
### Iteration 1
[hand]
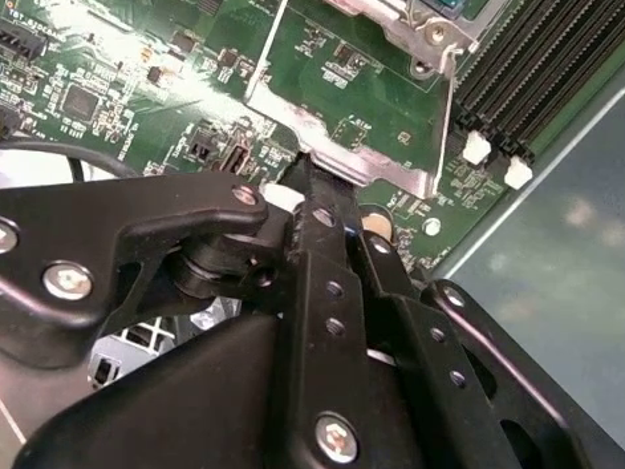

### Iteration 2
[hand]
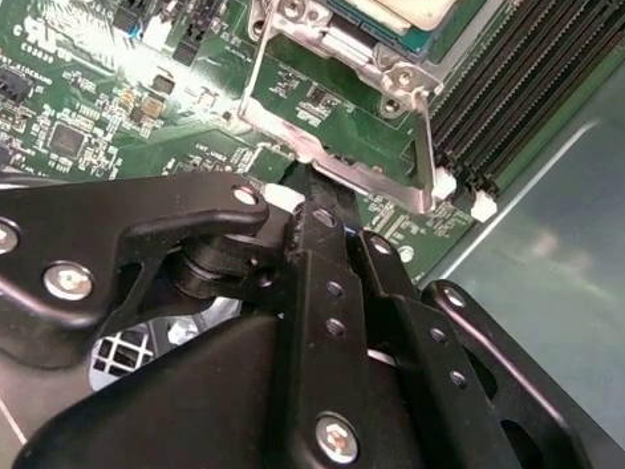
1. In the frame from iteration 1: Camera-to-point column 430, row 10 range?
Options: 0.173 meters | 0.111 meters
0.173 meters
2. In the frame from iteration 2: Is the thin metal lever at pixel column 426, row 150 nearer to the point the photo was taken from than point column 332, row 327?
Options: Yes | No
No
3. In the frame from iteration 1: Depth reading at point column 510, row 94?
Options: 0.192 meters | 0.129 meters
0.192 meters
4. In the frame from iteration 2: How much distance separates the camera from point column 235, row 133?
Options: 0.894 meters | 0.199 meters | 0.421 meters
0.199 meters
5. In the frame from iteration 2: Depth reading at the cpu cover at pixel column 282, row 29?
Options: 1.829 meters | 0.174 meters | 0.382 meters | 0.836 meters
0.174 meters
